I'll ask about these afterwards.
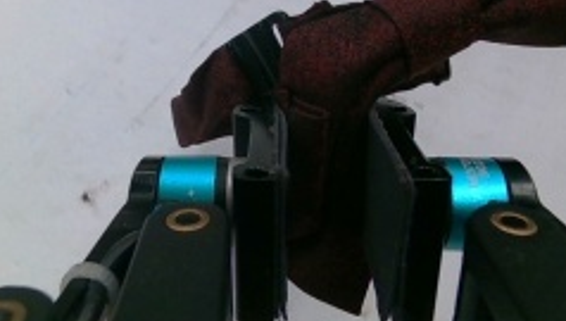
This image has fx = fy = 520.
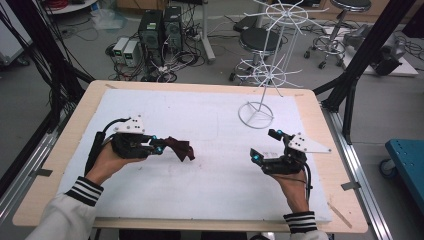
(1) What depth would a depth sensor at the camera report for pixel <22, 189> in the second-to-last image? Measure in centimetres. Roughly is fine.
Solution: 22 cm.
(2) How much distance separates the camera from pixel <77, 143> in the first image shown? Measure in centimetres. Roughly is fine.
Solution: 23 cm.
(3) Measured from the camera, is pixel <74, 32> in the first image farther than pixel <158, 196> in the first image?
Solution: Yes.
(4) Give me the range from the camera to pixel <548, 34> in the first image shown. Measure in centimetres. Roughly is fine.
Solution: 9 cm.
